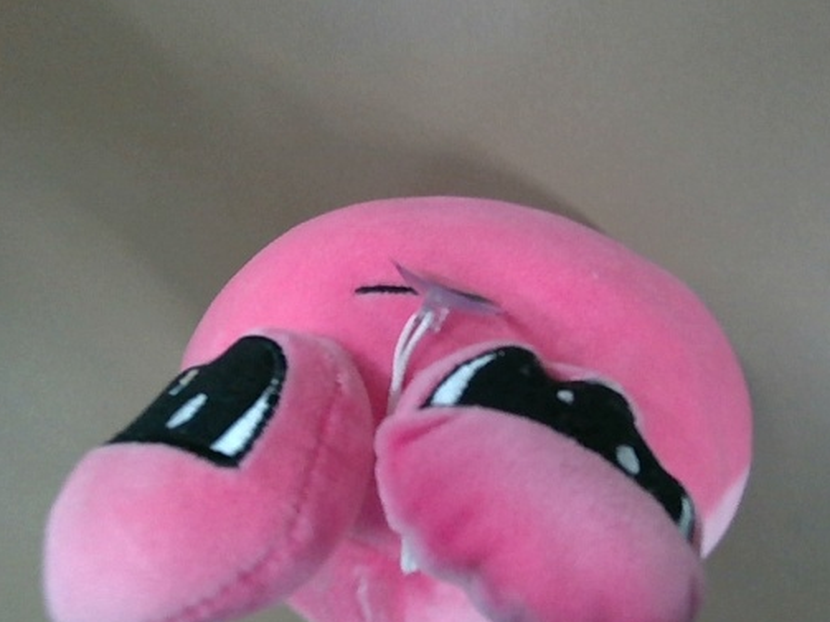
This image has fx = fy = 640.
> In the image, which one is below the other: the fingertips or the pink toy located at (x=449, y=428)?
the fingertips
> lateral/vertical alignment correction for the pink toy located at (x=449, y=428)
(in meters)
right: 0.012 m and up: 0.044 m
